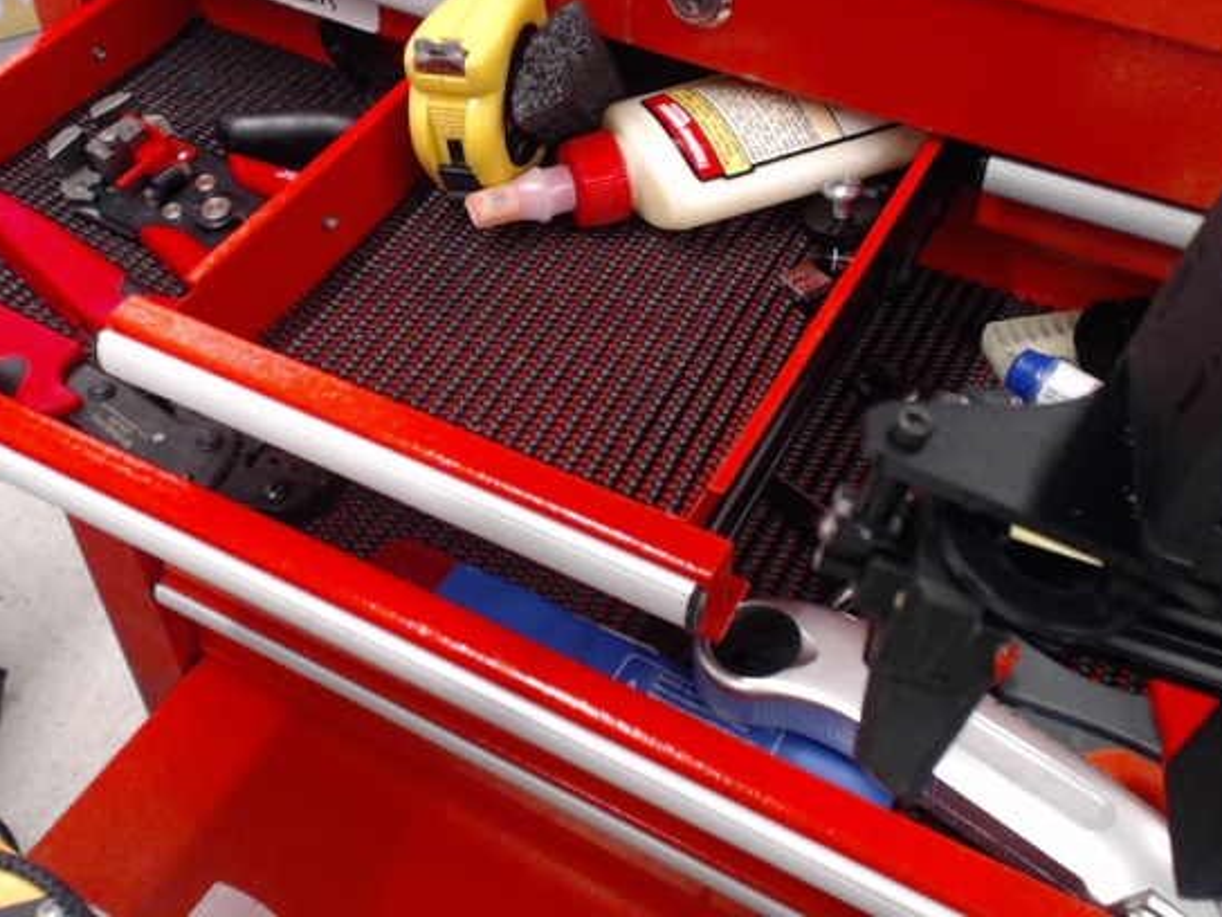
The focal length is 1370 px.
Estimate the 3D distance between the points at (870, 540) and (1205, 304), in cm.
5.4
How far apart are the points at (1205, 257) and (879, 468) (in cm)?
5.3
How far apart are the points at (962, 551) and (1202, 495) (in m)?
0.03
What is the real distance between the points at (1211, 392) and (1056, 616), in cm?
4.1
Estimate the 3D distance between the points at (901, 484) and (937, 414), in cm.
1.1
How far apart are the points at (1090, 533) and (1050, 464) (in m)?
0.01
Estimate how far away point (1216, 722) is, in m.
0.22
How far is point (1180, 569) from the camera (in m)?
0.17
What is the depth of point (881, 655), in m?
0.19
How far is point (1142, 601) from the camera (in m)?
0.19
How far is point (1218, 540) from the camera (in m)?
0.17
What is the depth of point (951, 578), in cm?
18.5
